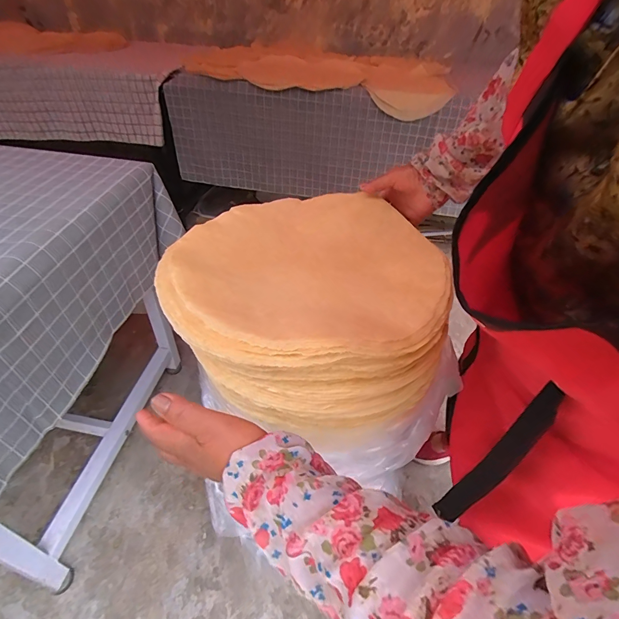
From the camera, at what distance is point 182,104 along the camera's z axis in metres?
1.45

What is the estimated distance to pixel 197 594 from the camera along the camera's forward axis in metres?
0.84

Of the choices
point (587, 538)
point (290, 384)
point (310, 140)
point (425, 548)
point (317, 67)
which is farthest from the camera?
point (317, 67)

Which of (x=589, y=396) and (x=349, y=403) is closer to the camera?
(x=589, y=396)

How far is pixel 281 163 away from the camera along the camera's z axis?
156.0 centimetres

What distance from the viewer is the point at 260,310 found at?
42.1 centimetres

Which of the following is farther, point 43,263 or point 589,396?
point 43,263

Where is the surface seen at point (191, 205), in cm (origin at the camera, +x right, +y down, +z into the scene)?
(-66.3, -58.0, 202.2)

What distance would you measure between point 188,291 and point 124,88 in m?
1.52

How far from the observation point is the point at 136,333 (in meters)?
1.37

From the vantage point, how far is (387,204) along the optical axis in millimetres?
590

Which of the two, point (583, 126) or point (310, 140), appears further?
point (310, 140)

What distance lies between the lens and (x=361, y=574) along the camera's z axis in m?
0.21

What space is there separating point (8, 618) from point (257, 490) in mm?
987

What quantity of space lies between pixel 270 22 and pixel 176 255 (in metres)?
2.04

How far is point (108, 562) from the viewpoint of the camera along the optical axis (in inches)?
34.55

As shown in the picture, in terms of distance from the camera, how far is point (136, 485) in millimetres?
1018

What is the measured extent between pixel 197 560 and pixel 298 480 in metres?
0.84

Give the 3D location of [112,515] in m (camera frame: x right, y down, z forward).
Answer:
(-0.519, 0.544, 0.952)

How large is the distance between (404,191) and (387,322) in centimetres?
24.9

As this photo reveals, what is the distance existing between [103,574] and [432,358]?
3.123 feet

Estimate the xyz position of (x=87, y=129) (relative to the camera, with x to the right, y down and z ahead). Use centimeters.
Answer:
(-99.1, -80.2, 161.0)

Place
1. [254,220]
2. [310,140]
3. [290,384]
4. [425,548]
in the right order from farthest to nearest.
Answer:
1. [310,140]
2. [254,220]
3. [290,384]
4. [425,548]
